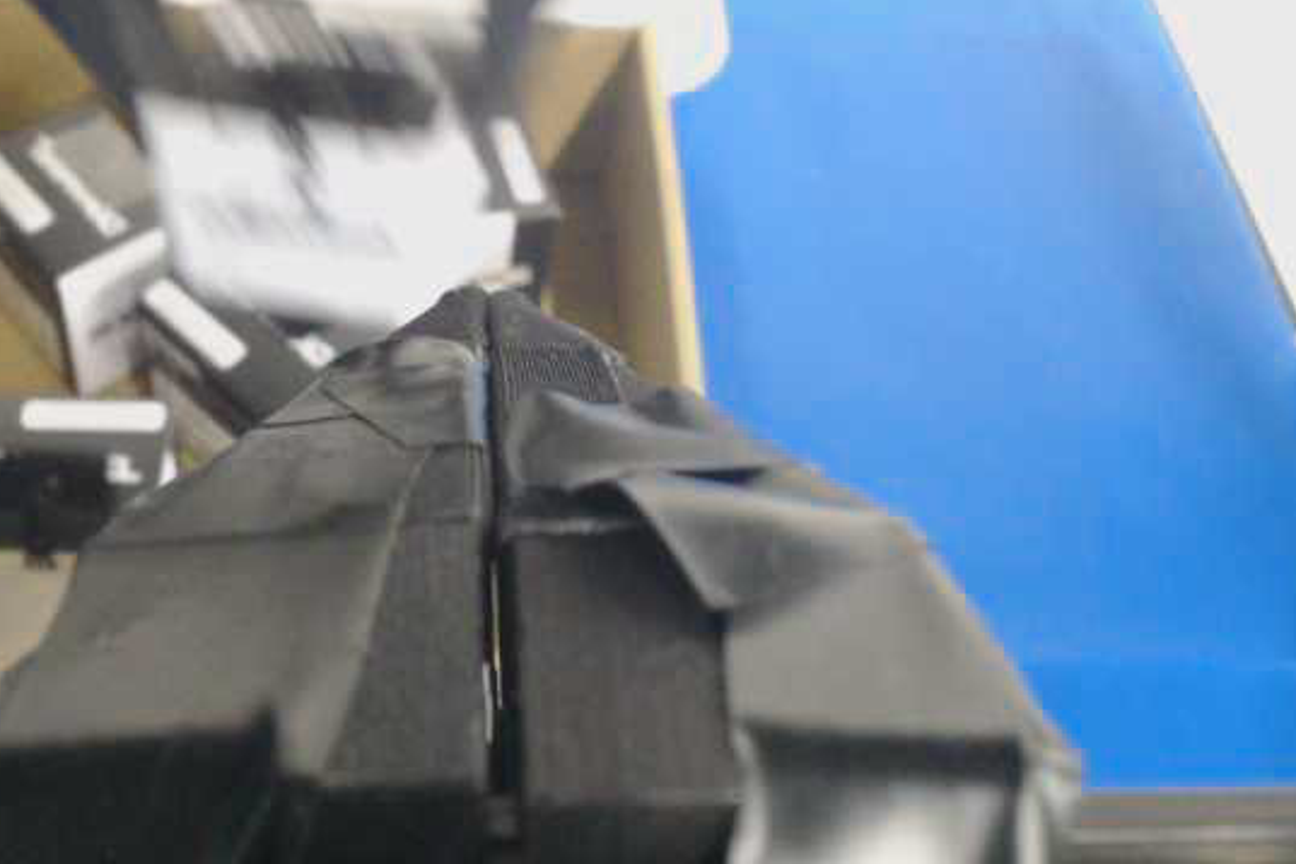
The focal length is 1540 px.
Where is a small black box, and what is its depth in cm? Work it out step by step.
Pixel: (66, 237)
Opposite edges: (31, 128), (115, 379)
Apparent span = sqrt((115 - 31)^2 + (379 - 128)^2) = 265 px
Real span ≈ 8.0 cm
Depth = focal length * real span / apparent span = 1540 * 8.0 / 265 = 46.5 cm
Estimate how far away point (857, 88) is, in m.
0.59
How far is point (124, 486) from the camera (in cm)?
38.5
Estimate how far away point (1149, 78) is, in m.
0.61
